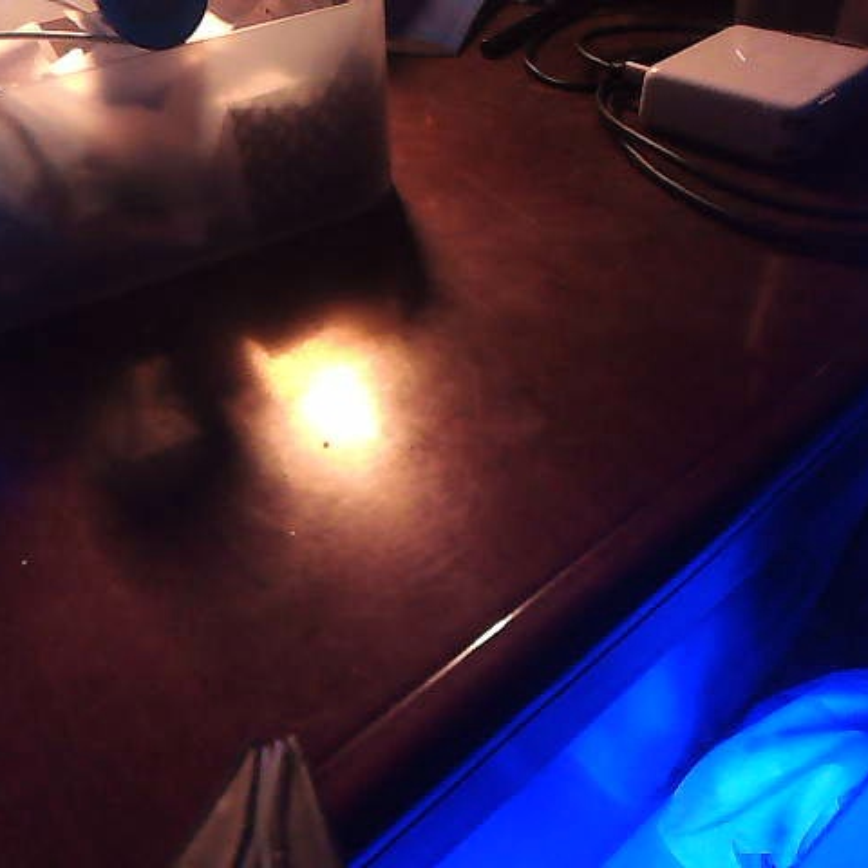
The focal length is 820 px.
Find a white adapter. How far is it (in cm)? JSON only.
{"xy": [756, 82], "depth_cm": 36.2}
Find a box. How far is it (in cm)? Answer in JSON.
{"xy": [123, 201], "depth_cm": 30.5}
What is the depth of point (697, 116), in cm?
37.3
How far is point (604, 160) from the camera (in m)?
0.38
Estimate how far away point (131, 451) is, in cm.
26.1
